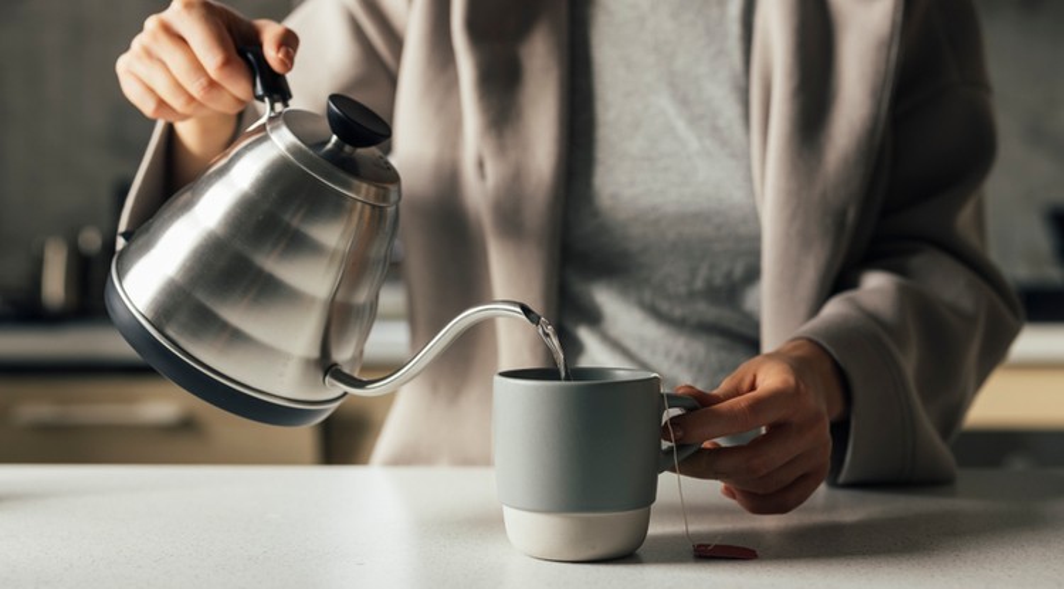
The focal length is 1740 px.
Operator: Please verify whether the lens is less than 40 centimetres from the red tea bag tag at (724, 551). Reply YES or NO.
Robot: NO
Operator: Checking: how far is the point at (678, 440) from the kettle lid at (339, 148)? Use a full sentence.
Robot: In the real scene, the point at (678, 440) and the kettle lid at (339, 148) are separated by 23.4 centimetres, point to point.
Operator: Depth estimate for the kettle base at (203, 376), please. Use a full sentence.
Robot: The camera sees the kettle base at (203, 376) at a depth of 89.9 centimetres.
